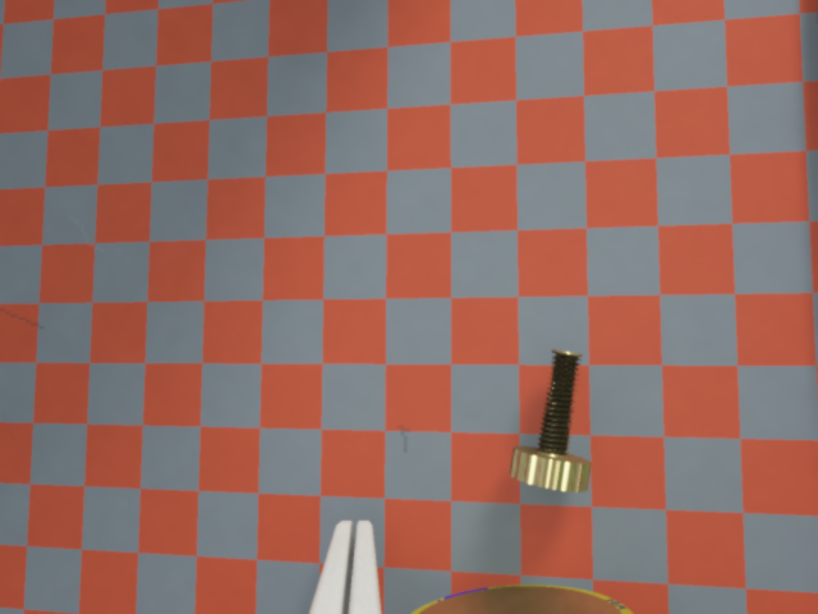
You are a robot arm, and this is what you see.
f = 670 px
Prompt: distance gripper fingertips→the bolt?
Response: Around 3.6 centimetres

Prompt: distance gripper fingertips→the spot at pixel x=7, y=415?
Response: Around 7.2 centimetres

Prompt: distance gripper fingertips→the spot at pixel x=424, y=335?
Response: Around 3.5 centimetres

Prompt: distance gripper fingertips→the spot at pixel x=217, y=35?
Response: Around 9.5 centimetres

